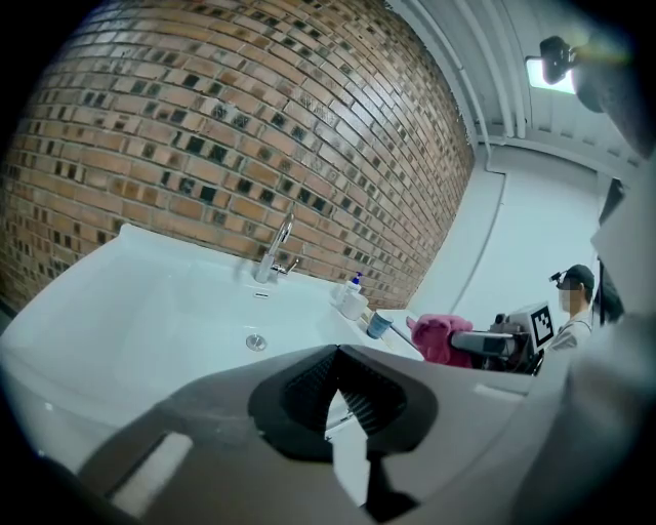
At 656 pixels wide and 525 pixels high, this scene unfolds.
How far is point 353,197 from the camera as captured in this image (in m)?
0.628

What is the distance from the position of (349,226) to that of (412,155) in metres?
0.554

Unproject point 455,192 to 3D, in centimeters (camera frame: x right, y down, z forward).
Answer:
(107.1, -63.2, 104.8)

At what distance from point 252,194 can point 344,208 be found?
366 mm

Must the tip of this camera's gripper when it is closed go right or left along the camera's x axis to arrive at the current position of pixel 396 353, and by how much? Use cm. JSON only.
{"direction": "right", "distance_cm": 23.5}

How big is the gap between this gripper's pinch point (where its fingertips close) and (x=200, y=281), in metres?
0.482

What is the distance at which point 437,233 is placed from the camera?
112.6cm

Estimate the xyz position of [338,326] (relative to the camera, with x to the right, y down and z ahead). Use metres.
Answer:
(0.029, 0.239, 0.577)

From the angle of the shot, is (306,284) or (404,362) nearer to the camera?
(404,362)

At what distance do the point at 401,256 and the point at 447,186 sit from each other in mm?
699

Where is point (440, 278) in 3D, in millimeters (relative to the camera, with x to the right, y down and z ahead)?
(960, 115, 1199)

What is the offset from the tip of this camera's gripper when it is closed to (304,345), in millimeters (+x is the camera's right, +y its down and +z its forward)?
(-104, 237, 412)

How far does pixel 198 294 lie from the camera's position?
0.369 m

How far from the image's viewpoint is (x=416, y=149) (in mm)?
672

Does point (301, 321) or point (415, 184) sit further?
point (415, 184)

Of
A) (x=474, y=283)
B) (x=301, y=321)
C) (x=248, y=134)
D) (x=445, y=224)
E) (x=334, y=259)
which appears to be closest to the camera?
(x=248, y=134)

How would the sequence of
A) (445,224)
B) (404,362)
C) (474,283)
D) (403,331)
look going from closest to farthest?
(404,362) → (403,331) → (474,283) → (445,224)

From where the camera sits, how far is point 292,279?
62.9 cm

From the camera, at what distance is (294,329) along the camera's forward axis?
55.6 cm

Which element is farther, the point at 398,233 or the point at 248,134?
the point at 398,233

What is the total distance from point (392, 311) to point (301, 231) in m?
0.908

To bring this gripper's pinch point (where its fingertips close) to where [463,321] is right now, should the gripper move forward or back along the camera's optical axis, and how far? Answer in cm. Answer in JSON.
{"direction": "forward", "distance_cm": 7.8}

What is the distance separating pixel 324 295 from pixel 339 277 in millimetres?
150

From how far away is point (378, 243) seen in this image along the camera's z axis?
0.824 m

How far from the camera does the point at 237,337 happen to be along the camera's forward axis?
40.8cm

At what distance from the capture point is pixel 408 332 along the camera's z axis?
0.813 metres

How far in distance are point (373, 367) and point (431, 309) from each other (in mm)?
1449
